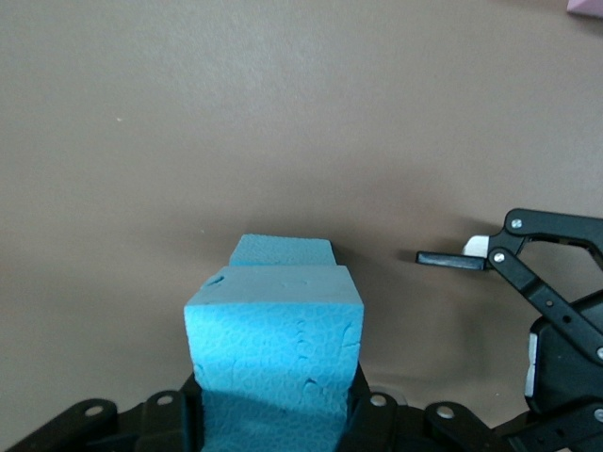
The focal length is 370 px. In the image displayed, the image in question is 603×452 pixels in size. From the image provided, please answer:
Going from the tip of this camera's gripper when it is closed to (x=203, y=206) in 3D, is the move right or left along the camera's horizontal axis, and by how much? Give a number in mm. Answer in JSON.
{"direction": "left", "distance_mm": 57}

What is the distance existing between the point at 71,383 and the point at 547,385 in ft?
1.00

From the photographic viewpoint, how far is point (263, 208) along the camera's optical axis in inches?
9.63

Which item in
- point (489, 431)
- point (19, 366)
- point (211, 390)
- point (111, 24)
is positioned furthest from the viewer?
point (19, 366)

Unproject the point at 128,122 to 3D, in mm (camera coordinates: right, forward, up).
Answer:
(-111, 229, 68)

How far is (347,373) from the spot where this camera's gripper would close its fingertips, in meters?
0.05

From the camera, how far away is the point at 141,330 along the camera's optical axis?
0.861ft

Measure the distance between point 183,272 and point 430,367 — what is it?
0.20 metres

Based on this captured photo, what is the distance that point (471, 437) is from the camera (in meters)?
0.10

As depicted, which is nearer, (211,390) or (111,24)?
(211,390)

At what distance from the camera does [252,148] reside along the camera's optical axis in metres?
0.24

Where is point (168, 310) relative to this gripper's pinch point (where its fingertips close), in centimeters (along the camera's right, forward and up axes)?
(-8.7, 9.5, 0.5)

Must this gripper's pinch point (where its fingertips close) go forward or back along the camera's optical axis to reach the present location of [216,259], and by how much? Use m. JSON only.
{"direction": "forward", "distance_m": 0.088}

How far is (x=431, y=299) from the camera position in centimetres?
26.4

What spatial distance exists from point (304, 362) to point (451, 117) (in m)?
0.19

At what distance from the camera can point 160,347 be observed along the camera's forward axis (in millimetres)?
266

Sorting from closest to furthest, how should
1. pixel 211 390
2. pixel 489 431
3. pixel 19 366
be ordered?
1. pixel 489 431
2. pixel 211 390
3. pixel 19 366

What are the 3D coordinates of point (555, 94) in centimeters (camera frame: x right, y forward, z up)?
(16.2, 23.3, 8.7)

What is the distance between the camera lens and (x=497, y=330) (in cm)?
27.1

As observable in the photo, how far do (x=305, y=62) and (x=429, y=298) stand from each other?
18.2 cm

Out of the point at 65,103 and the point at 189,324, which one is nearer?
the point at 189,324

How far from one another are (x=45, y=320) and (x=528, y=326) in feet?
1.16

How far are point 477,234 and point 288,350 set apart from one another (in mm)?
190

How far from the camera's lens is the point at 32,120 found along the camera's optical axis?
0.745ft

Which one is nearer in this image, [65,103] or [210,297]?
[210,297]

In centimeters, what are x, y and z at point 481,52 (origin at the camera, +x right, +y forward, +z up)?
(11.1, 22.6, 11.1)

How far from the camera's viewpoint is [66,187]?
23.8cm
